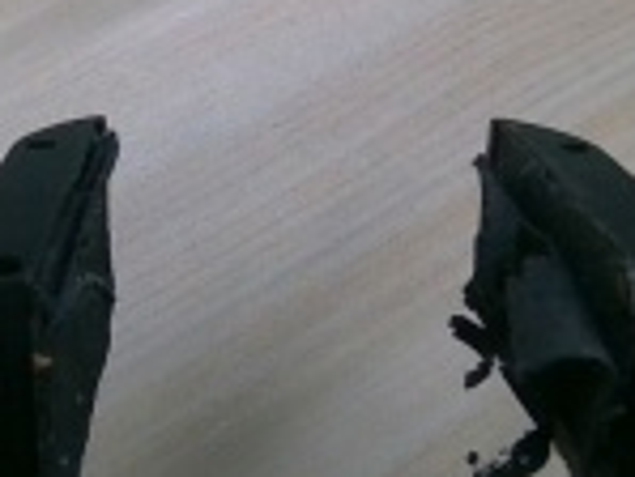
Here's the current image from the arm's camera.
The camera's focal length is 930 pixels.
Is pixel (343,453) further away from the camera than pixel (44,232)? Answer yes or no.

yes

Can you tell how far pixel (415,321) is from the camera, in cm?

15.2 centimetres

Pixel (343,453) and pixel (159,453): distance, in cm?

2.7 centimetres

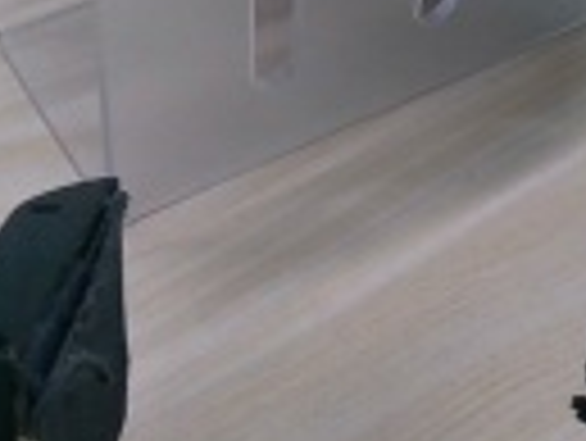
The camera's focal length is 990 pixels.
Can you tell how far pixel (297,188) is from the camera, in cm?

21.4 centimetres

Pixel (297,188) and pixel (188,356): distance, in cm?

4.7 centimetres

